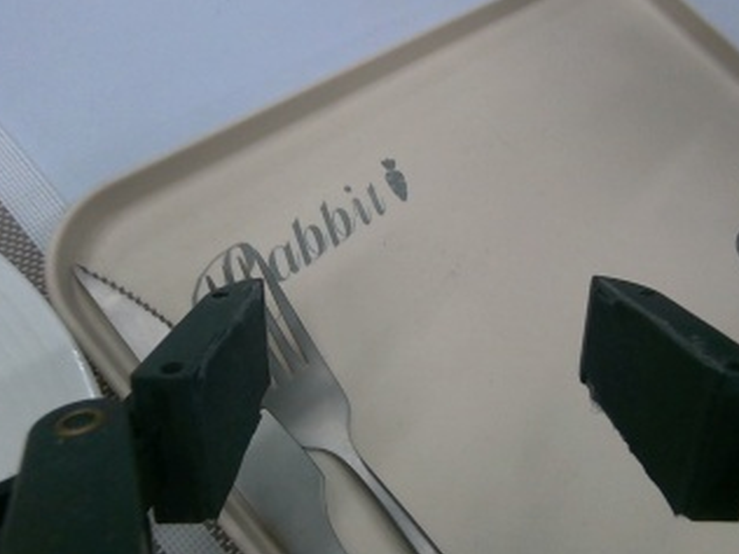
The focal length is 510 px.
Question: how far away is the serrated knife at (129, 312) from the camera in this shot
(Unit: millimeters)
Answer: 158 mm

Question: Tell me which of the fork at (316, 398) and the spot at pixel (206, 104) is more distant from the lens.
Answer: the spot at pixel (206, 104)

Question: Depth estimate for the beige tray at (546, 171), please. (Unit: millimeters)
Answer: 234 mm

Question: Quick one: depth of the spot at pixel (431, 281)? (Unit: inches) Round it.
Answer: 8 in

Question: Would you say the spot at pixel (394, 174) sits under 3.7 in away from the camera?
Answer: no

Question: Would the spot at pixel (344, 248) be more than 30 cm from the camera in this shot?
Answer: no

